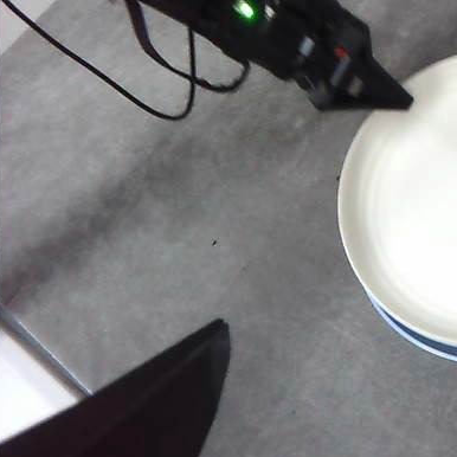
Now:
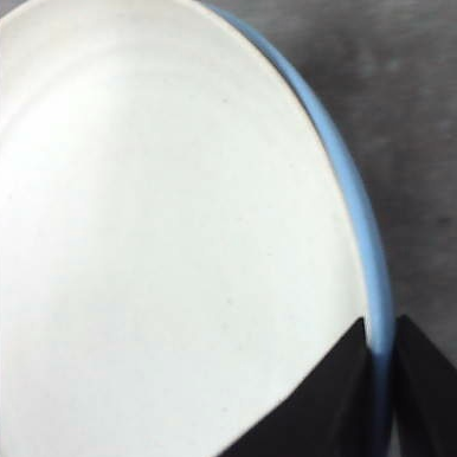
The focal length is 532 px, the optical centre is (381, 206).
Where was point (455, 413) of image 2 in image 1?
on the gripper
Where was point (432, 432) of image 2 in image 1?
on the gripper
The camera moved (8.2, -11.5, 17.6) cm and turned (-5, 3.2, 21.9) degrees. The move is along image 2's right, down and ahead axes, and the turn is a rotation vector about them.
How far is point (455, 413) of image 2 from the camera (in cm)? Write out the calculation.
Match in image 1: it moves with the camera, so can't triangulate
Depth by eye ≈ 8.1 cm
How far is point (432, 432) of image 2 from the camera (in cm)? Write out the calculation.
Match in image 1: it moves with the camera, so can't triangulate
Depth by eye ≈ 7.7 cm
